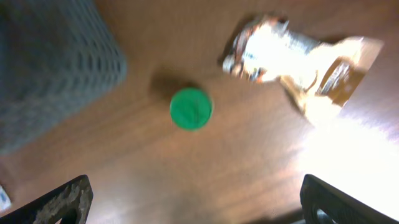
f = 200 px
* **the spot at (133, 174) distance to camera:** 44.1 centimeters
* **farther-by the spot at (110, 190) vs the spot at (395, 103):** 11.1 centimeters
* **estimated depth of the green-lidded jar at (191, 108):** 31.3 centimeters
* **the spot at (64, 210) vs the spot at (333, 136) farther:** The spot at (333, 136)
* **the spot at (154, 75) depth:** 39.9 centimeters
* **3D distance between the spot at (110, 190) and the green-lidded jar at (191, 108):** 30.0 centimeters
